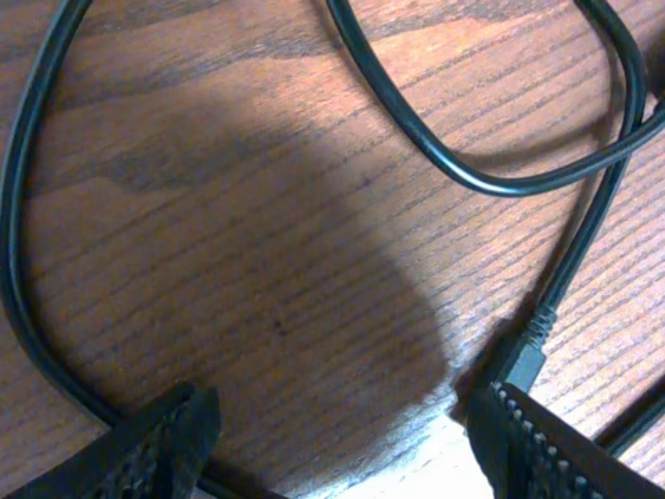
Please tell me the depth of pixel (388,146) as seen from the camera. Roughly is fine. 11 centimetres
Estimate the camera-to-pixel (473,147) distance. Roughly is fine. 11 centimetres
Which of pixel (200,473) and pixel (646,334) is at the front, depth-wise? pixel (200,473)
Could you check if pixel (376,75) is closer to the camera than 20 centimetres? yes
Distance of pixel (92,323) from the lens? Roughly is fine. 10 centimetres
